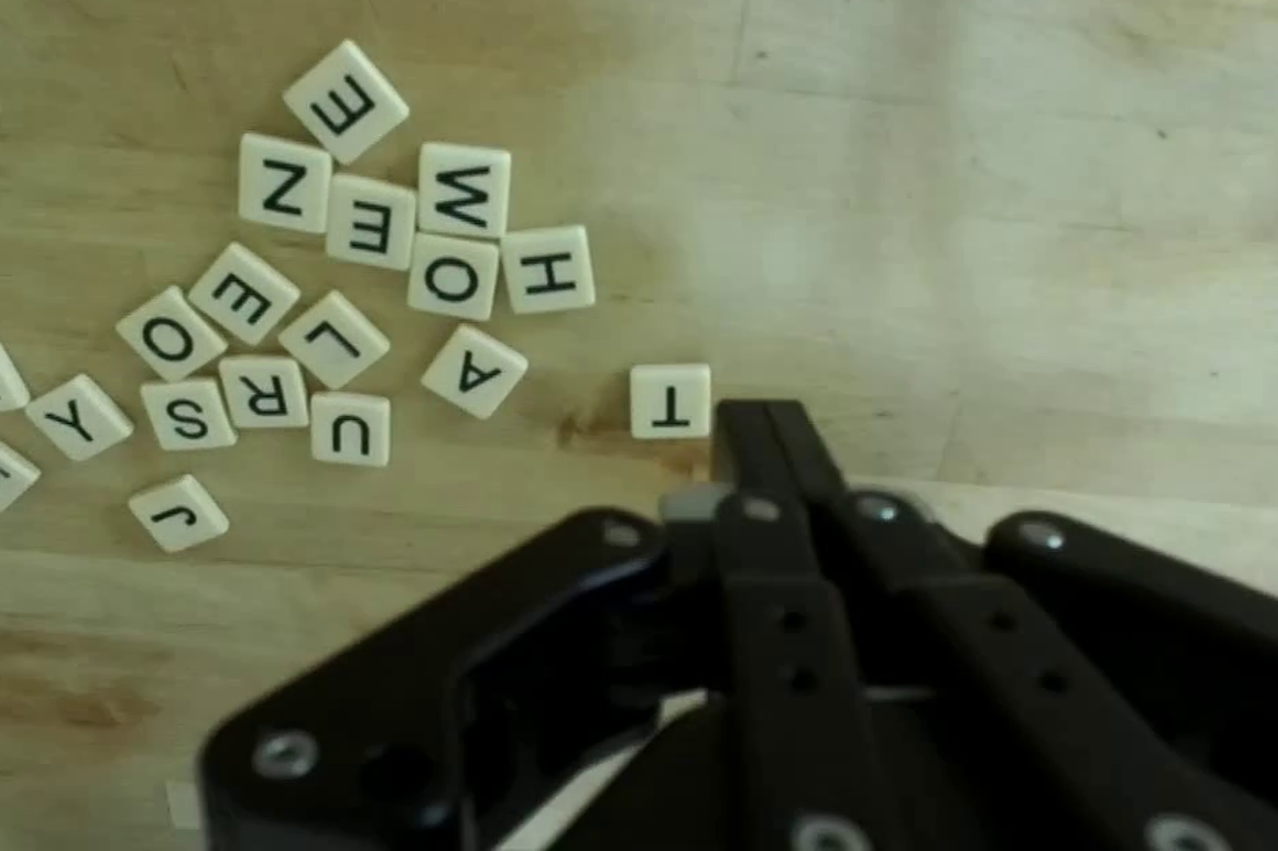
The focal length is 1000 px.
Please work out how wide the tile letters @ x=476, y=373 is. ~19 mm
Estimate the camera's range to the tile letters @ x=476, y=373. ~233 mm
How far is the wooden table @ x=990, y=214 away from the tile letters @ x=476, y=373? ~118 mm
